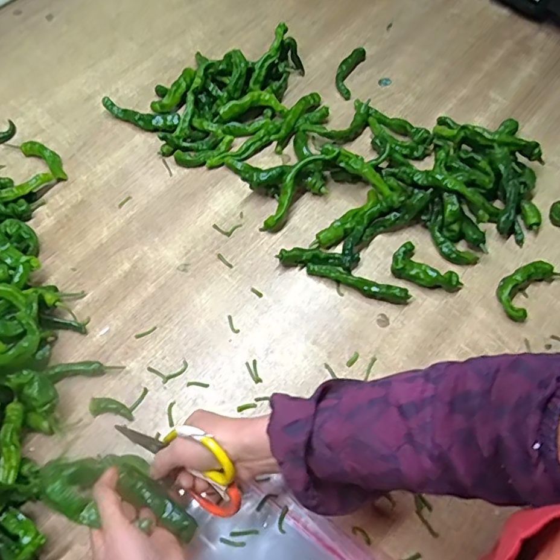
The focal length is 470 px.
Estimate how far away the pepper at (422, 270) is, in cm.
61.8
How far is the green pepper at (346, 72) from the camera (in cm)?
79.7
